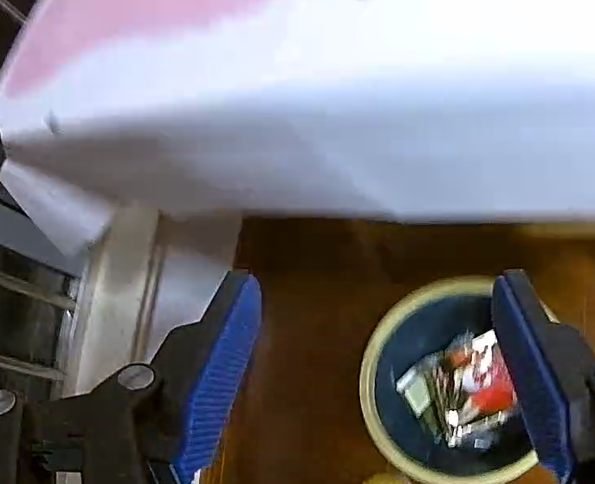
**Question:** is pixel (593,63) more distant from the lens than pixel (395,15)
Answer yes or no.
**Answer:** no

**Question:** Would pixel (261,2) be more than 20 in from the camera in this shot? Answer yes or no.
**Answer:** no

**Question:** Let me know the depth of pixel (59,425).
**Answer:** approximately 3.2 in

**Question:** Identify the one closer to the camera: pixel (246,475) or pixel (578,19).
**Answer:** pixel (578,19)

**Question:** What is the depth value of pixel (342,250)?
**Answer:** approximately 40.0 in

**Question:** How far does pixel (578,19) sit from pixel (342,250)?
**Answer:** approximately 33.6 in

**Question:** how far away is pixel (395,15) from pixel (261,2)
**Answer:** approximately 3.7 in

